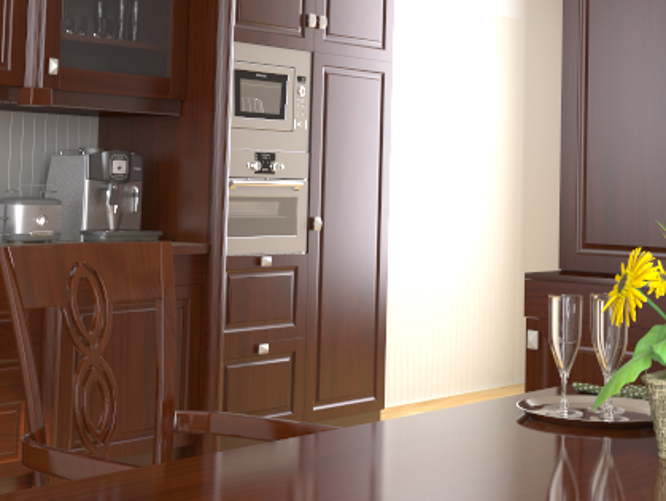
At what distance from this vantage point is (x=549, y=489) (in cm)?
136

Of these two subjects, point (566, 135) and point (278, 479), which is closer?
point (278, 479)

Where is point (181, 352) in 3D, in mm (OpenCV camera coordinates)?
(-511, 339, 4876)

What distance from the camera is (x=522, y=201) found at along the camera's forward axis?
7.60 metres

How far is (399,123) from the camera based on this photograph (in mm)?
6711

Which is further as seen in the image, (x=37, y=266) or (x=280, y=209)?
(x=280, y=209)

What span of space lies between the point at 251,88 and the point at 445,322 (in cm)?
238

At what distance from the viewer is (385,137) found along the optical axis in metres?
5.68

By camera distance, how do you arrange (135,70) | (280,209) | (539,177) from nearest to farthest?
(135,70) < (280,209) < (539,177)

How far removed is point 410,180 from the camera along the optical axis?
6801mm

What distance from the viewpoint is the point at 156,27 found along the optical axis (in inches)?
191

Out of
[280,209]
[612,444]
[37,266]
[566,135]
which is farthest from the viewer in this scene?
[280,209]

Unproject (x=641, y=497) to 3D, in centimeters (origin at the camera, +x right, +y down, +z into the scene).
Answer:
(29, 23, 133)

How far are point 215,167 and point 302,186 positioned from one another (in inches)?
21.1

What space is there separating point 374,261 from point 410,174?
1225 mm

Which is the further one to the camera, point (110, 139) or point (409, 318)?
point (409, 318)

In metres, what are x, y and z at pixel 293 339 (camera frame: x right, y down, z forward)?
(-0.15, 0.32, 5.31)

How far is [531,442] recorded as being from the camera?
159 cm

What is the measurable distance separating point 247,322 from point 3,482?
1106mm

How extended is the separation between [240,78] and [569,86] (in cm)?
142

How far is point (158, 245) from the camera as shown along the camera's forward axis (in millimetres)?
2210

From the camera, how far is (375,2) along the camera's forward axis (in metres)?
5.59

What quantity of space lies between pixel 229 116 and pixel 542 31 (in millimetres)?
3294
